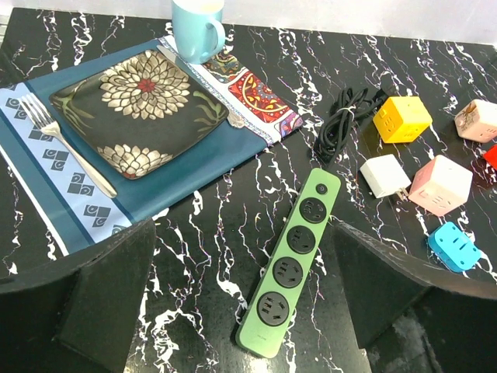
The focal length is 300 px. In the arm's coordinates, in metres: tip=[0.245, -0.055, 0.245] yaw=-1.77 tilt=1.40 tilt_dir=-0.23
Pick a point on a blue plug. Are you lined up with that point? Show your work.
Blue plug: pixel (453, 246)
Going straight down, the gripper lands at: (210, 307)
Gap right in the image ≈ 0.345 m
Gap up in the image ≈ 0.094 m
Image right, in the arm's axes = (cos(yaw), sin(yaw)) = (cos(-1.77), sin(-1.77)) = (-0.198, -0.980)
Image up, in the arm's axes = (-sin(yaw), cos(yaw)) = (0.980, -0.198)
Move = gap right × image right + gap up × image up = 0.345 × (-0.198, -0.980) + 0.094 × (0.980, -0.198) = (0.024, -0.357) m
New position = tip + move = (0.245, -0.055) + (0.024, -0.357) = (0.269, -0.412) m
Length of the move = √(0.024² + (-0.357)²) = 0.358 m
Lined up (within 0.02 m)? 0.358 ≥ 0.02, so no
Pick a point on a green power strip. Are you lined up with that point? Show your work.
Green power strip: pixel (266, 318)
Going straight down, the gripper lands at: (210, 307)
Gap right in the image ≈ 0.059 m
Gap up in the image ≈ -0.015 m
Image right, in the arm's axes = (cos(yaw), sin(yaw)) = (cos(-1.77), sin(-1.77)) = (-0.198, -0.980)
Image up, in the arm's axes = (-sin(yaw), cos(yaw)) = (0.980, -0.198)
Move = gap right × image right + gap up × image up = 0.059 × (-0.198, -0.980) + (-0.015) × (0.980, -0.198) = (-0.026, -0.055) m
New position = tip + move = (0.245, -0.055) + (-0.026, -0.055) = (0.219, -0.110) m
Length of the move = √((-0.026)² + (-0.055)²) = 0.061 m
Lined up (within 0.02 m)? 0.061 ≥ 0.02, so no
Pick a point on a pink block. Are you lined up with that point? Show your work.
Pink block: pixel (440, 186)
Going straight down, the gripper lands at: (210, 307)
Gap right in the image ≈ 0.317 m
Gap up in the image ≈ 0.169 m
Image right, in the arm's axes = (cos(yaw), sin(yaw)) = (cos(-1.77), sin(-1.77)) = (-0.198, -0.980)
Image up, in the arm's axes = (-sin(yaw), cos(yaw)) = (0.980, -0.198)
Move = gap right × image right + gap up × image up = 0.317 × (-0.198, -0.980) + 0.169 × (0.980, -0.198) = (0.103, -0.344) m
New position = tip + move = (0.245, -0.055) + (0.103, -0.344) = (0.348, -0.399) m
Length of the move = √(0.103² + (-0.344)²) = 0.359 m
Lined up (within 0.02 m)? 0.359 ≥ 0.02, so no
